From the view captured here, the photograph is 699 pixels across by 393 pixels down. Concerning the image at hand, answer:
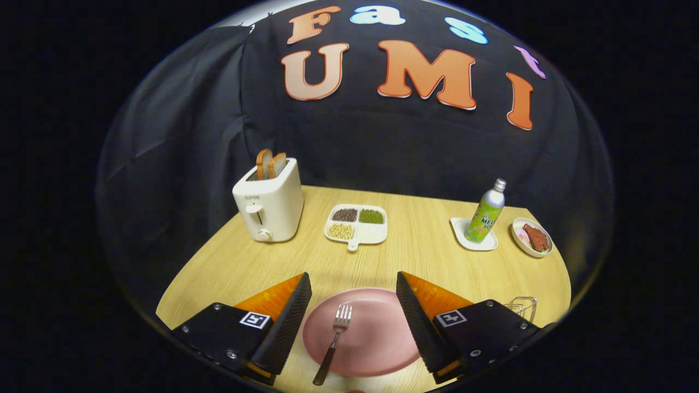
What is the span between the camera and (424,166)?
0.64 m

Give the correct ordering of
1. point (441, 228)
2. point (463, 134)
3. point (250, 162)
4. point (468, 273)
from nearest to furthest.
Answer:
1. point (468, 273)
2. point (441, 228)
3. point (463, 134)
4. point (250, 162)

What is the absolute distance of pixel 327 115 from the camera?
0.61 meters

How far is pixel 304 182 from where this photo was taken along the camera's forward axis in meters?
0.84

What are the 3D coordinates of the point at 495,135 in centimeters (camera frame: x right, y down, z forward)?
(53.3, -29.7, 46.5)

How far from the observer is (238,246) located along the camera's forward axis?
381 mm

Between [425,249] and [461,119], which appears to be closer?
[425,249]

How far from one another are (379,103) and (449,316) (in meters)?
0.67

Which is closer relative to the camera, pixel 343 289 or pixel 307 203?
pixel 343 289

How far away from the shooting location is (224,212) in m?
0.70

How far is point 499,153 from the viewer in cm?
50.1

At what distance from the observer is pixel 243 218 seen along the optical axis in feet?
1.14

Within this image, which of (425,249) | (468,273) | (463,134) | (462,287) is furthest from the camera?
(463,134)

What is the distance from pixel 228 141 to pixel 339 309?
788 millimetres

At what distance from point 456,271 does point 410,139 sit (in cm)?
51.3

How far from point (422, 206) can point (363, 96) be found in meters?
0.49

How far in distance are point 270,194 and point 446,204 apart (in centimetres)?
56.5

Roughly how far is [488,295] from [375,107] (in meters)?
0.71

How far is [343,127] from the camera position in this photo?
624 millimetres

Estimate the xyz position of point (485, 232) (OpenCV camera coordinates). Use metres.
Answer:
(0.335, 0.083, 0.361)

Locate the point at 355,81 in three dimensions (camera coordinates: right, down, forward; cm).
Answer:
(0.3, -49.9, 49.4)

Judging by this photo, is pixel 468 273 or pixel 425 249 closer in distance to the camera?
pixel 468 273

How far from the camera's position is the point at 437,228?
0.47 metres
